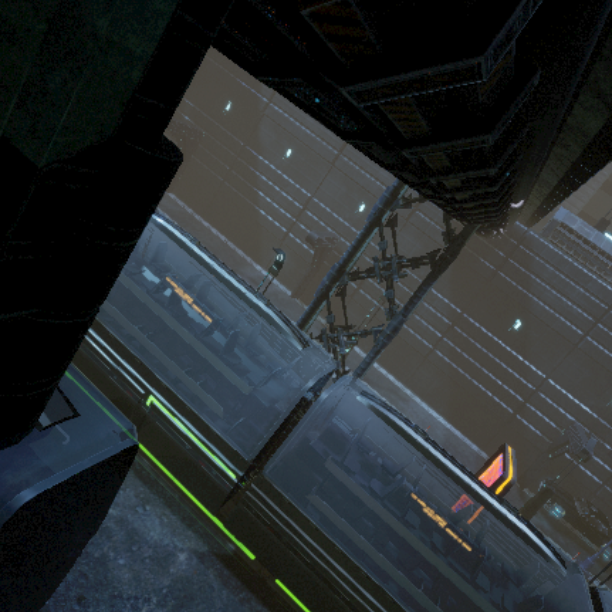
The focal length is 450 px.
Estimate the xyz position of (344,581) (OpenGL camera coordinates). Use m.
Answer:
(0.99, -6.73, -11.33)

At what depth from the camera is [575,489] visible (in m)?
24.7

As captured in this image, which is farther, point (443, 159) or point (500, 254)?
point (500, 254)

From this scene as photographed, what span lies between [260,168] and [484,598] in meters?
26.6

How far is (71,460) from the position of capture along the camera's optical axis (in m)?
13.5

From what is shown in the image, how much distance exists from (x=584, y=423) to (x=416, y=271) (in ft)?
42.0

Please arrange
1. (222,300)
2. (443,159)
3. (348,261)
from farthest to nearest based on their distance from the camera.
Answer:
(222,300) > (348,261) > (443,159)

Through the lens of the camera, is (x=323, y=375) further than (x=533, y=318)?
No

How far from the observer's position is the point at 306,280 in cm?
2952

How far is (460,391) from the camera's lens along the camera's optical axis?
87.9 feet

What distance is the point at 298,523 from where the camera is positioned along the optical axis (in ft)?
38.3

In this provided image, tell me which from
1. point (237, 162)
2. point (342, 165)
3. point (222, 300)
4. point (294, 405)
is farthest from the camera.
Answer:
point (237, 162)

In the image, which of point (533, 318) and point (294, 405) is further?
point (533, 318)

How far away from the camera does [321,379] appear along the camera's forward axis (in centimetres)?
1229

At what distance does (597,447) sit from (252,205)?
25669mm

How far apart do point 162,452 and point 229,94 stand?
25384 mm

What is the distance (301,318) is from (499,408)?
1647 centimetres

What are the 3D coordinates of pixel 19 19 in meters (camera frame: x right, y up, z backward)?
(-0.57, 0.58, -0.98)

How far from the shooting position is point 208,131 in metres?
31.7

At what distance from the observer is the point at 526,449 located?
25586mm

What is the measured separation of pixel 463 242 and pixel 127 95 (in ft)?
42.1

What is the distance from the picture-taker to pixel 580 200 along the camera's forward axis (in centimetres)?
3201

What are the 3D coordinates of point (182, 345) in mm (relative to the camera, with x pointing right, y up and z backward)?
(-3981, -1285, -15726)
